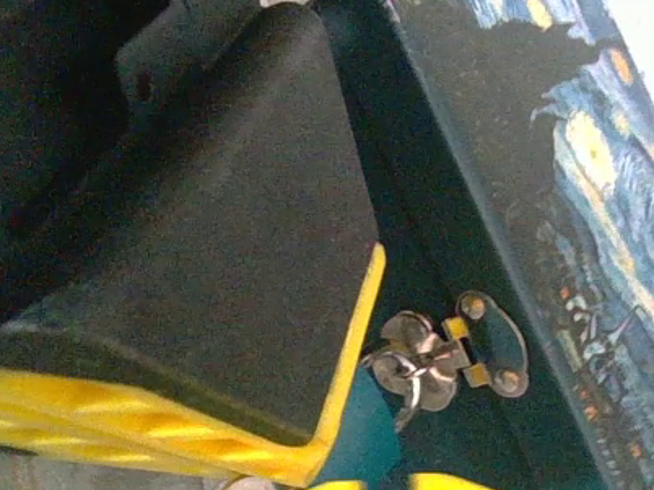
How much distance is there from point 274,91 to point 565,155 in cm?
9.9

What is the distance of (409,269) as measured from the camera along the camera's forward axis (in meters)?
0.131

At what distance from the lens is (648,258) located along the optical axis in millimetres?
160

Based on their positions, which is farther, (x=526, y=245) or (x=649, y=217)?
(x=649, y=217)

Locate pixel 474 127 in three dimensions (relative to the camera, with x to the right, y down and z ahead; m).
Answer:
(0.030, -0.023, 0.126)

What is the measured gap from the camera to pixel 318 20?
3.36 inches

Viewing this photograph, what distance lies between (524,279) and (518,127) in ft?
0.125

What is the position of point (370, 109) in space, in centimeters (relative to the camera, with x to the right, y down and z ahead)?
(0.9, -2.7, 12.7)

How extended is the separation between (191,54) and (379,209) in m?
0.064

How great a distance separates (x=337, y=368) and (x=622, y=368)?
0.082 metres

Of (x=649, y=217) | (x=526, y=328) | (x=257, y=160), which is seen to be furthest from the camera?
(x=649, y=217)

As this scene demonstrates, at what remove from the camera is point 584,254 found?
13.8 cm

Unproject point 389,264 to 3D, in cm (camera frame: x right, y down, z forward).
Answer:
(1.3, 0.4, 13.4)

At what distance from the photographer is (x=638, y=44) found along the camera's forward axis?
0.434 meters

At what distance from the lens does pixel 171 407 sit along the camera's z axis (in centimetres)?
6.2

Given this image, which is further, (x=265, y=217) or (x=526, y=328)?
(x=526, y=328)

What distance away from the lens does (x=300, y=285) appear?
0.245ft

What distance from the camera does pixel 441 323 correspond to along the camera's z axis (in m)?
0.129

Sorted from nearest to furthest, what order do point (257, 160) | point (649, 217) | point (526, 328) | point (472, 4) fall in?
point (257, 160), point (526, 328), point (472, 4), point (649, 217)

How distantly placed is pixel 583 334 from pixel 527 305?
18 mm

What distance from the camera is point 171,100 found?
0.073 meters
